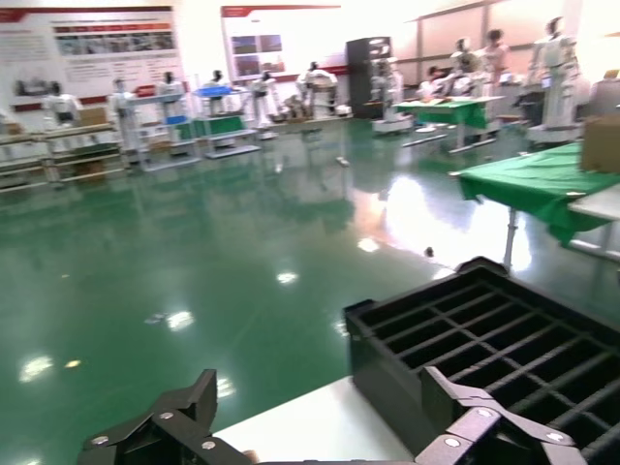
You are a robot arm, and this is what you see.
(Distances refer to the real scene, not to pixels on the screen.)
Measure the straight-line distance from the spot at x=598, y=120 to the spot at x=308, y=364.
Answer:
5.5 ft
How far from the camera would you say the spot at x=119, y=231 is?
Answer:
12.2 ft
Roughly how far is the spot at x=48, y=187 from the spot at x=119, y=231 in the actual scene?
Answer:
9.4 ft
